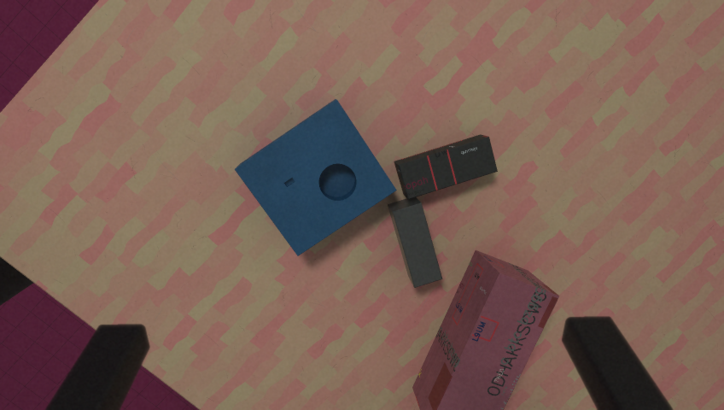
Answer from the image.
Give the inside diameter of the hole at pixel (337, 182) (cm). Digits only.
2.9

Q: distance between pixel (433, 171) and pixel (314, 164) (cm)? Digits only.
9.7

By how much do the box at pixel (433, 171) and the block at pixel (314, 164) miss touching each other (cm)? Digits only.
0.8

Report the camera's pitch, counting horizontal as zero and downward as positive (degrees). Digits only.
77

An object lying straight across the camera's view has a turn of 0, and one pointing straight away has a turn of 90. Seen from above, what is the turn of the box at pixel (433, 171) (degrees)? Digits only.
17

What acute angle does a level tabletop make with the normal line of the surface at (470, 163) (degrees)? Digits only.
90

